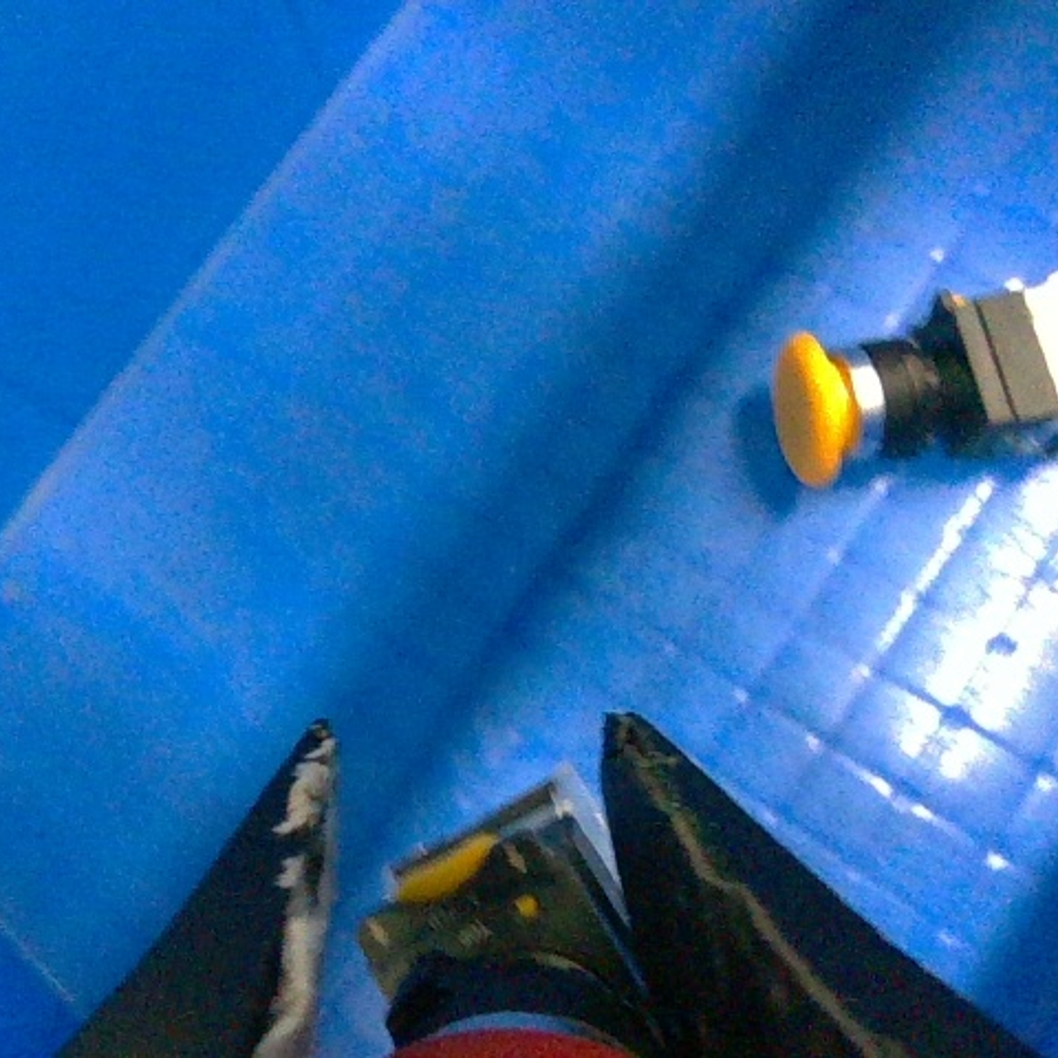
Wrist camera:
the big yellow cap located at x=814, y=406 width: 0.8 in
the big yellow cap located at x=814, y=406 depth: 8.3 in
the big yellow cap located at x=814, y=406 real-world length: 1.4 in
